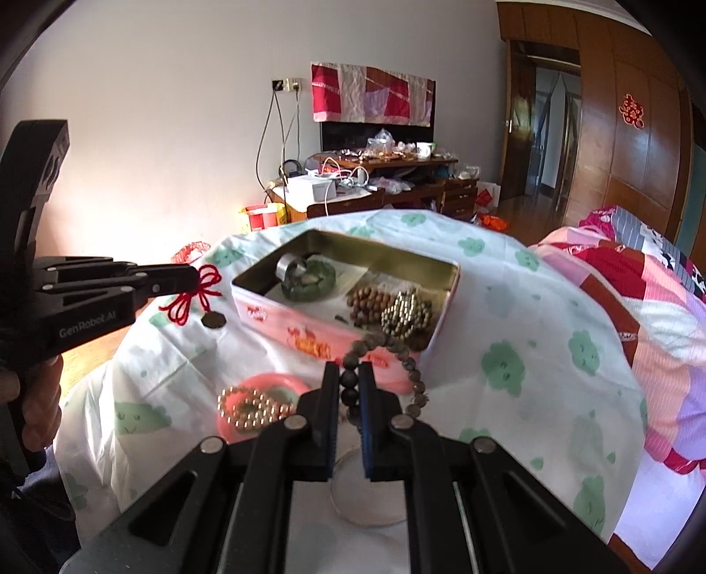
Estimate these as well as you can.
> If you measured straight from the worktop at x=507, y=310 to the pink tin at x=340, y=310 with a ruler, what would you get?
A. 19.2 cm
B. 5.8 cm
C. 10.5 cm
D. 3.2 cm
A. 19.2 cm
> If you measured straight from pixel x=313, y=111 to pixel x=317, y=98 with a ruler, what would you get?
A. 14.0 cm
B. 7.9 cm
B. 7.9 cm
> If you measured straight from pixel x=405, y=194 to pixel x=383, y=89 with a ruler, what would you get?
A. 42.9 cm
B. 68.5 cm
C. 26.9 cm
B. 68.5 cm
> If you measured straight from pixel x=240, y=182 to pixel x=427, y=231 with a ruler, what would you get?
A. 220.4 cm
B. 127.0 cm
B. 127.0 cm
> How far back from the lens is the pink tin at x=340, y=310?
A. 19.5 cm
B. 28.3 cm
B. 28.3 cm
